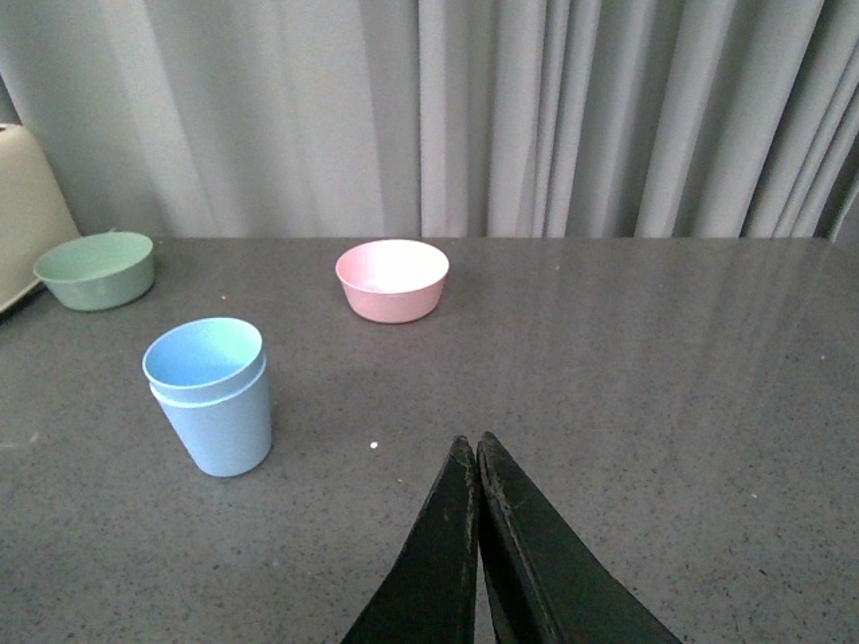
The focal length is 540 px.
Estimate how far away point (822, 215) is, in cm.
72.4
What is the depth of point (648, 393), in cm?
46.6
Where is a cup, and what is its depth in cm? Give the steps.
Position in the image: (204, 368)
Edges: (191, 323), (244, 472)
Size in the image = √((244 − 191)² + (472 − 323)²) = 158 px
Real size ≈ 11.4 cm
Depth = focal length × real size ÷ size in the image = 540 × 11.4 ÷ 158 = 39.0 cm
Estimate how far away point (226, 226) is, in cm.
74.2
